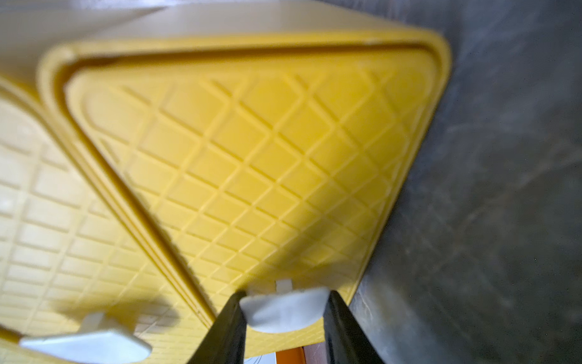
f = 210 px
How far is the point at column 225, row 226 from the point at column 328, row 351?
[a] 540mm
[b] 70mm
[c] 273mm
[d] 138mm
[b] 70mm
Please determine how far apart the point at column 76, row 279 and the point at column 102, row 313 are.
23mm
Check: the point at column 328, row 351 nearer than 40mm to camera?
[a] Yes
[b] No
[b] No
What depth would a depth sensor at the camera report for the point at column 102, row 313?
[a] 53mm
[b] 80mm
[b] 80mm
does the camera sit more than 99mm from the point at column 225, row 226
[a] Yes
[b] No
[b] No
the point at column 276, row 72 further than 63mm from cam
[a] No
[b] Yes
[a] No
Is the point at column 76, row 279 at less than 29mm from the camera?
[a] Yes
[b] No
[b] No
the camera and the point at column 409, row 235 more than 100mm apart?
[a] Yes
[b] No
[b] No
